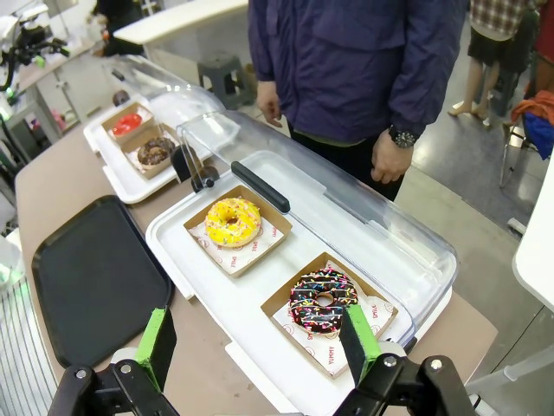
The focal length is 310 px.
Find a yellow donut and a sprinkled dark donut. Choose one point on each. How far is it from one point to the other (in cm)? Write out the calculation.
Yellow donut: pixel (234, 221), depth ~ 52.6 cm
Sprinkled dark donut: pixel (157, 151), depth ~ 67.8 cm
Offset across the image ~ 25.8 cm
Depth offset = 67.8 - 52.6 = 15.2 cm
Total distance = sqrt(offset across the image**2 + depth offset**2) = sqrt(25.8**2 + 15.2**2) = 29.9 cm
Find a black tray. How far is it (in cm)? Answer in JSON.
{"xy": [100, 282], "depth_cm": 50.9}
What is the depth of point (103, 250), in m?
0.555
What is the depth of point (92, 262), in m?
0.540
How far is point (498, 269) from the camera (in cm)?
127.5
